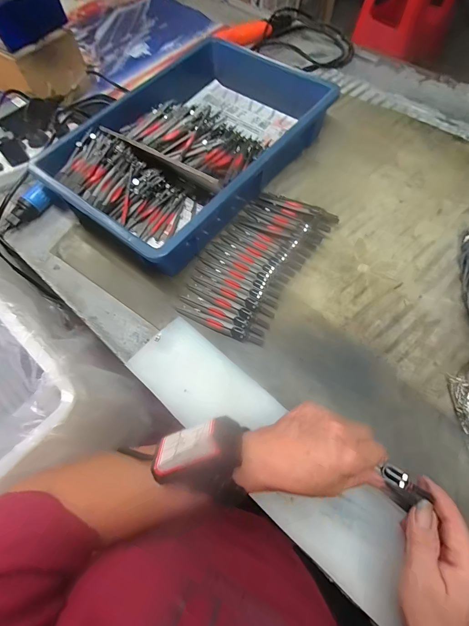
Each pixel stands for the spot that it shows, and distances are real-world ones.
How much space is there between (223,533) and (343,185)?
0.510 meters

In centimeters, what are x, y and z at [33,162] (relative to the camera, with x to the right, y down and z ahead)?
(-29.9, -22.4, 45.9)

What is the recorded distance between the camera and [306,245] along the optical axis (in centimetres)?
44.7

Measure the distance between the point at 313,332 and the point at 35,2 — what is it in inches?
28.86

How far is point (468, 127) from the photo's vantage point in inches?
21.62

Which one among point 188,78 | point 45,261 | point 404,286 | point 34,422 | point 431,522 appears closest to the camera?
point 431,522

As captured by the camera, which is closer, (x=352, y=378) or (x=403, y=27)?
(x=352, y=378)

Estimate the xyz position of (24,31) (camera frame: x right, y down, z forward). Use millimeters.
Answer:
(-373, -500, 547)

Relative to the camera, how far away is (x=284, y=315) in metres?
0.414

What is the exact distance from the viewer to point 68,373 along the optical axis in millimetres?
299

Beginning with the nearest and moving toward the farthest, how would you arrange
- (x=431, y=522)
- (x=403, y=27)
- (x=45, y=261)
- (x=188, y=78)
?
(x=431, y=522) → (x=45, y=261) → (x=188, y=78) → (x=403, y=27)

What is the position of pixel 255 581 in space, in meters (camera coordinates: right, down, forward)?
(0.017, 0.222, 0.254)

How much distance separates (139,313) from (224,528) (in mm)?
289

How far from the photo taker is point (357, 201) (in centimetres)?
49.7

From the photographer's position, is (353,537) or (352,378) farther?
(352,378)

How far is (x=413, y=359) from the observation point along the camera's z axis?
1.259ft

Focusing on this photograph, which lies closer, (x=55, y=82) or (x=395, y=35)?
(x=55, y=82)

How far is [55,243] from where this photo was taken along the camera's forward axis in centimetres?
48.3

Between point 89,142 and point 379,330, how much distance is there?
50.6cm

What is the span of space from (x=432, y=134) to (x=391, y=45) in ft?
4.833

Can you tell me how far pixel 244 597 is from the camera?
0.232 metres

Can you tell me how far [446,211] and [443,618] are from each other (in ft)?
1.598

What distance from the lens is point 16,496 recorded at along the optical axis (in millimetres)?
231
